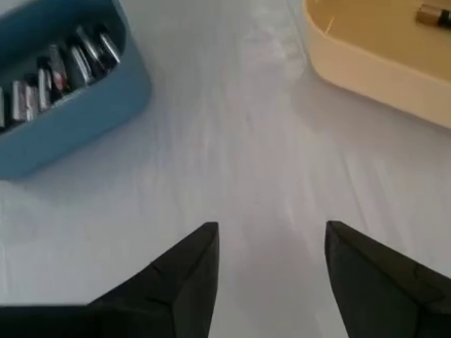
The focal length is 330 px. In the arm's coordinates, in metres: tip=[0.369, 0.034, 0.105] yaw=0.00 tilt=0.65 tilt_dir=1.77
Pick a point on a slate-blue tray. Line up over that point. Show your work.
Slate-blue tray: at (27, 83)
Where the gripper would land: (284, 259)
Offset right in the picture ~ -0.188 m
Offset up in the picture ~ 0.128 m
Picture right, in the arm's axes = (cos(yaw), sin(yaw)) = (cos(0.00), sin(0.00)) = (1.000, 0.000)
Picture up, in the arm's axes = (-sin(yaw), cos(yaw)) = (0.000, 1.000)
Move = offset right * picture right + offset up * picture up = -0.188 * (1.000, 0.000) + 0.128 * (0.000, 1.000) = (-0.188, 0.128) m
New position = tip + move = (0.369, 0.034) + (-0.188, 0.128) = (0.181, 0.162) m
Length of the move = sqrt((-0.188)**2 + 0.128**2) = 0.227 m
Already lined up (within 0.02 m)? 0.227 >= 0.02, so no
